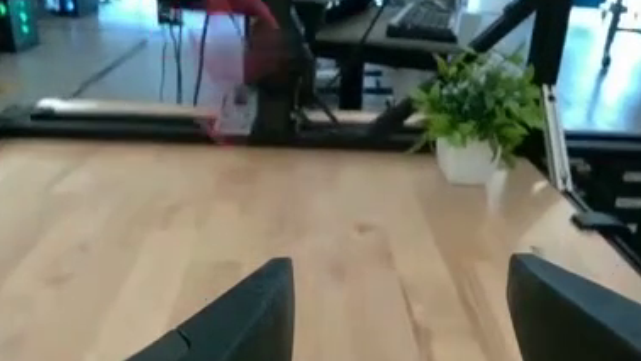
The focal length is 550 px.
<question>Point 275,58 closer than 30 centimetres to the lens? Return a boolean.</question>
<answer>False</answer>
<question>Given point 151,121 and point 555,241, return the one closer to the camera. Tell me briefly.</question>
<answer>The closer one is point 555,241.</answer>
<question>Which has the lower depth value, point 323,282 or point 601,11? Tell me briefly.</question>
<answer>It's point 323,282.</answer>
